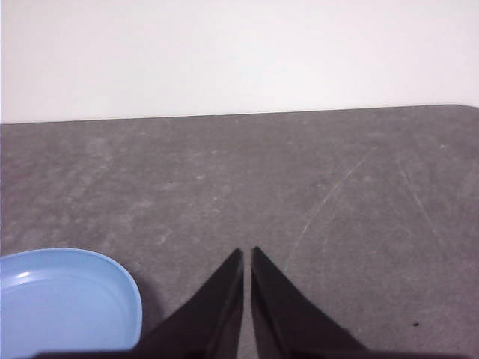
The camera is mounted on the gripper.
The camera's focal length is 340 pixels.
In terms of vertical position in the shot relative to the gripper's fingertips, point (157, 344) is further down.
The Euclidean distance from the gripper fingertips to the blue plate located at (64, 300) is 9 inches.
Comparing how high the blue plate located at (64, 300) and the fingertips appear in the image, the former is lower.
